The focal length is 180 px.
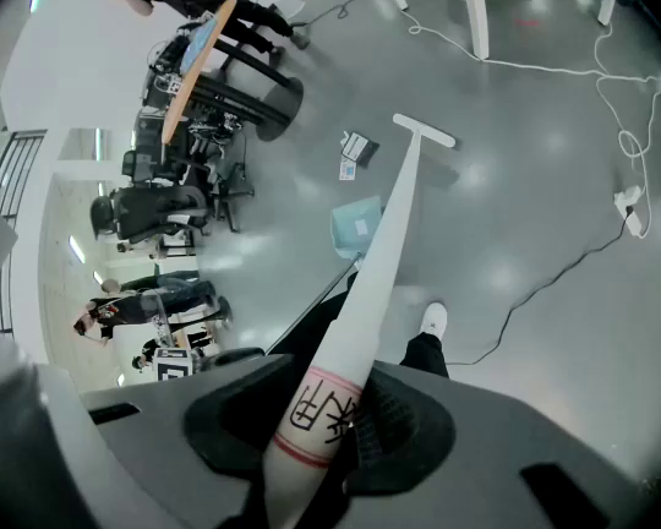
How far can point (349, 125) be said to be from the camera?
91.2cm

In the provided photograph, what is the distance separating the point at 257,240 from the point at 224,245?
0.691 metres

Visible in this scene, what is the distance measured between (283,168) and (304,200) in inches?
13.70

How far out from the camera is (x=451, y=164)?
671 mm

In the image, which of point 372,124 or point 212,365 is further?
point 372,124

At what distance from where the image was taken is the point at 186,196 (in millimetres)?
1079

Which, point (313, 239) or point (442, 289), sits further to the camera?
point (313, 239)

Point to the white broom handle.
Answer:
(343, 353)

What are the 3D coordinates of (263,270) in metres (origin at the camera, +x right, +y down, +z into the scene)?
(-0.552, 0.047, 1.470)

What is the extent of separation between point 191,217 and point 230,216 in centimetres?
53.5

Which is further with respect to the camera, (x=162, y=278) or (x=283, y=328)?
(x=162, y=278)

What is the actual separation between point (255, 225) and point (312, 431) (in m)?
1.609

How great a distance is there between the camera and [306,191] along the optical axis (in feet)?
3.719

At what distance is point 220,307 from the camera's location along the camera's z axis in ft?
6.794

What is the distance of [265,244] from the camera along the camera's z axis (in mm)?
1427

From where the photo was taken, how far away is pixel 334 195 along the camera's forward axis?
40.16 inches

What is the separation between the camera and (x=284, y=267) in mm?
1315

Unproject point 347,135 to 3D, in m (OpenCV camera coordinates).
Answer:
(0.103, -0.736, 0.929)
